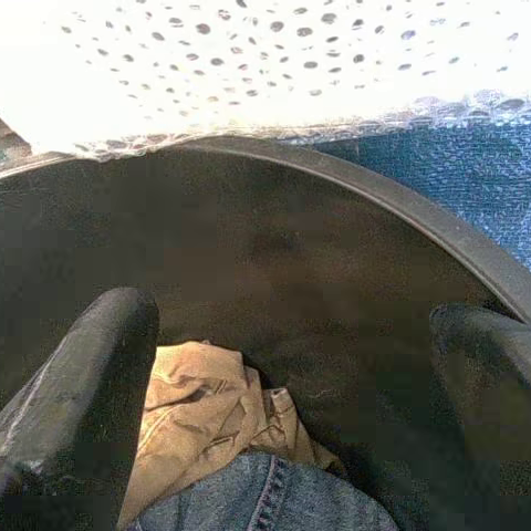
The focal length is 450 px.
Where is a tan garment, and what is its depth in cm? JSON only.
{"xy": [209, 412], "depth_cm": 23.6}
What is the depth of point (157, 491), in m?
0.215
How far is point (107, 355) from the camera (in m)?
0.070
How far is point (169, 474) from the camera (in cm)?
21.9
